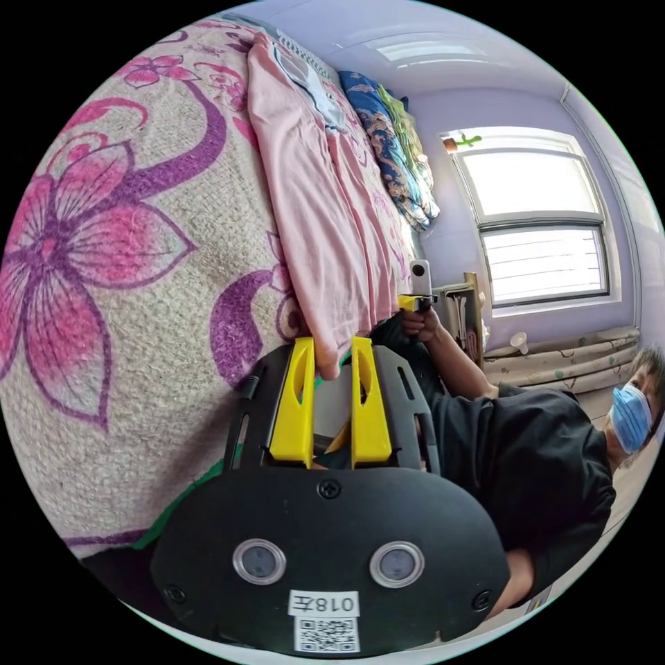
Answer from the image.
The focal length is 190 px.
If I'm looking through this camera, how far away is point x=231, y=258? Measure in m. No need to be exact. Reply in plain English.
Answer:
Point x=231, y=258 appears at a camera distance of 0.10 m.
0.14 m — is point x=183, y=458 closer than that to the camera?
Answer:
Yes
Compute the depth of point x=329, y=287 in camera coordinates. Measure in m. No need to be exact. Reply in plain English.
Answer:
Point x=329, y=287 sits 0.18 m from the camera.
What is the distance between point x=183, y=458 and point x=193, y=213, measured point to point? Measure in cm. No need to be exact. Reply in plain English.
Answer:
The real-world distance between point x=183, y=458 and point x=193, y=213 is approximately 13 cm.
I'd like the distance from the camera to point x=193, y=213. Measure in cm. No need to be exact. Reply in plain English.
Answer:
The z-distance from the camera to point x=193, y=213 is 7 cm.
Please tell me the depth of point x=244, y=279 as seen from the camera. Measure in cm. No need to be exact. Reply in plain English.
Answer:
The camera sees point x=244, y=279 at a depth of 11 cm.
